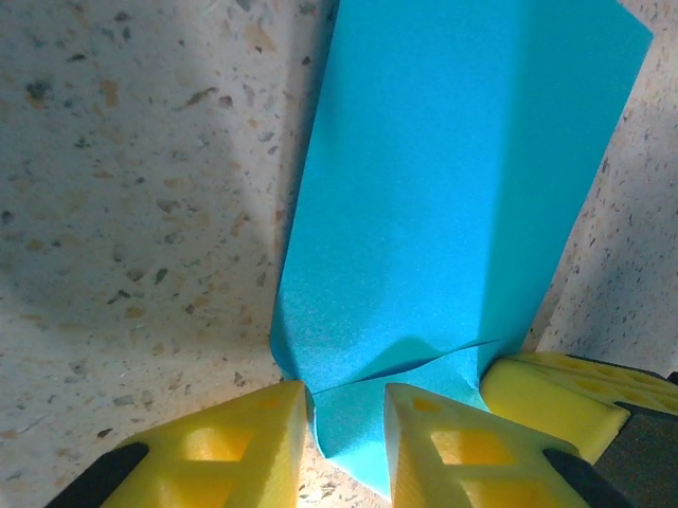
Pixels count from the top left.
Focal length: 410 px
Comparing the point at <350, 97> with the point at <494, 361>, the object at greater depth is the point at <494, 361>.
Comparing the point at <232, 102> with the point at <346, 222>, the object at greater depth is the point at <346, 222>.
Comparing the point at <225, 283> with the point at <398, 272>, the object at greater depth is the point at <398, 272>.
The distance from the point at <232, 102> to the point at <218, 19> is 1.2 centimetres.
